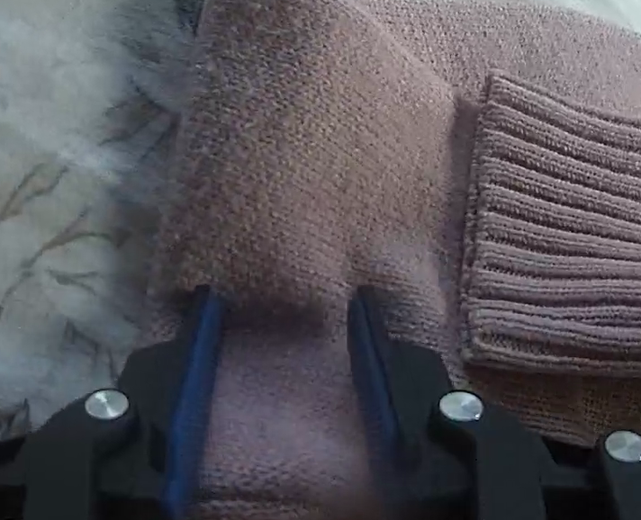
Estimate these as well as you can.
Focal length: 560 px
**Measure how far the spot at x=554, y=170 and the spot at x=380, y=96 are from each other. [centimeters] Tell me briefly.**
distance from the spot at x=554, y=170 to the spot at x=380, y=96 is roughly 5.9 cm

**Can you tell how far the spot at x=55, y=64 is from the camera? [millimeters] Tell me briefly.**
Along the camera's viewing axis, the spot at x=55, y=64 is 124 mm out.

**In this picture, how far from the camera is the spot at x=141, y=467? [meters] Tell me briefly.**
The range from the camera to the spot at x=141, y=467 is 0.071 m.

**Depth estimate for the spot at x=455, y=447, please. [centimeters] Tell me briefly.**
Relative to the camera, the spot at x=455, y=447 sits at a depth of 7.8 cm.

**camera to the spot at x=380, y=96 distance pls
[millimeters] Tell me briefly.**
The range from the camera to the spot at x=380, y=96 is 140 mm.

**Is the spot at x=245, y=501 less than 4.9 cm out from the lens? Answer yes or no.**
no

